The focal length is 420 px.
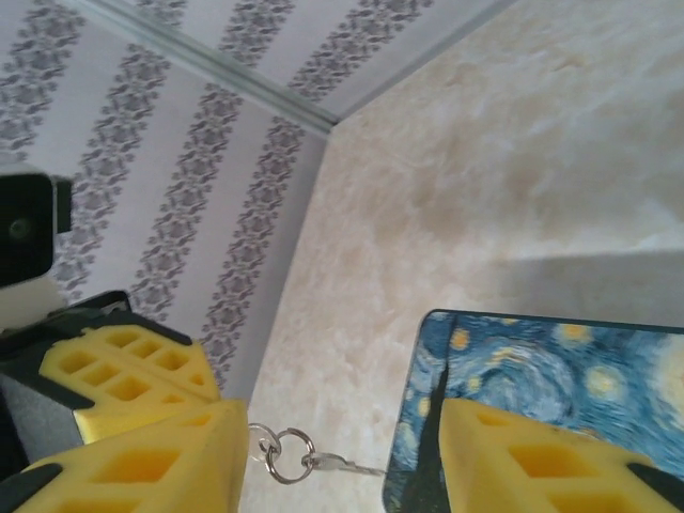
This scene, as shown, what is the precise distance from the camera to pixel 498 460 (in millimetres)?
64

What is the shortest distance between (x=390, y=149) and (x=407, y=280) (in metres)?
0.21

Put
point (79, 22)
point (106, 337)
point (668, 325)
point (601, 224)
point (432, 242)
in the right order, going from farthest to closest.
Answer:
point (79, 22) > point (432, 242) > point (601, 224) > point (668, 325) > point (106, 337)

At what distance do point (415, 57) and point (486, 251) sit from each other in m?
0.39

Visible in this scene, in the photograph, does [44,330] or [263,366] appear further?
[263,366]

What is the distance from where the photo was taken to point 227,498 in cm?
7.9

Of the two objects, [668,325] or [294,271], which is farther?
[294,271]

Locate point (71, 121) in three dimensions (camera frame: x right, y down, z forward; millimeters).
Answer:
(-434, -224, 666)

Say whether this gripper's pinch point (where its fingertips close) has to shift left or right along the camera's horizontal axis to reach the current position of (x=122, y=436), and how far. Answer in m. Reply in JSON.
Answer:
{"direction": "left", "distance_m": 0.039}

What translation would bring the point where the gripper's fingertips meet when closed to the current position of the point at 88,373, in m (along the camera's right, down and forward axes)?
(-0.083, 0.001, 0.042)

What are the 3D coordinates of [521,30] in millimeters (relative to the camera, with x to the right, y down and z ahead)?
(174, -225, 406)

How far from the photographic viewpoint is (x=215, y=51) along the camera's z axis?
29.18 inches

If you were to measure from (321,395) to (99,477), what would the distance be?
47.3 centimetres

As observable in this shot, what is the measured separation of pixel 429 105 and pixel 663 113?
0.29 metres

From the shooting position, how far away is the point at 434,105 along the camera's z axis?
505mm

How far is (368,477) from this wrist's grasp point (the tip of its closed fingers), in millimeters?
341

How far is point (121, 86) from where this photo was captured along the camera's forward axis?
0.70m

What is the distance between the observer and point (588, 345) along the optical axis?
0.18 meters

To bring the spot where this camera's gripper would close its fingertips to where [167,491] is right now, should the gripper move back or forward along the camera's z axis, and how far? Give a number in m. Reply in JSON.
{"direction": "back", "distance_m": 0.036}

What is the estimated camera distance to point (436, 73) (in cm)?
52.6

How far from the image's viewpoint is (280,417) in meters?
0.60

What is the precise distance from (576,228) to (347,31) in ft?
1.54

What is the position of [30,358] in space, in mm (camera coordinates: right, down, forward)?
(-104, 33, 139)

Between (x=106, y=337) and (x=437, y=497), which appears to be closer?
(x=106, y=337)

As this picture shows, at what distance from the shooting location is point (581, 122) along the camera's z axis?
31.0 cm

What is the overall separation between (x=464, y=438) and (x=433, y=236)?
1.180ft

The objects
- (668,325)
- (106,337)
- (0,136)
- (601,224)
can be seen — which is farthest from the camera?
(0,136)
